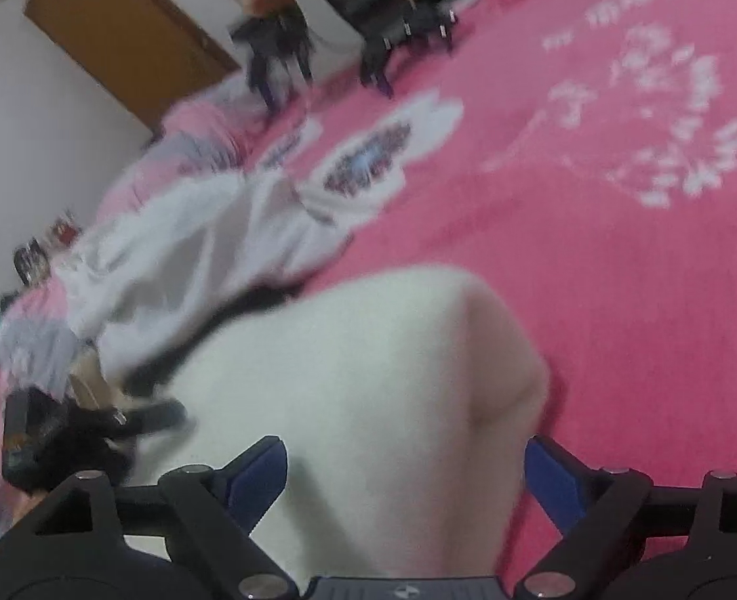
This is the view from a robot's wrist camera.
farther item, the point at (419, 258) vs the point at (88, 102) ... the point at (88, 102)
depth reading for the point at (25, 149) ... 1.96m
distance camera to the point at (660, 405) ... 0.15m
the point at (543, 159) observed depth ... 0.30m
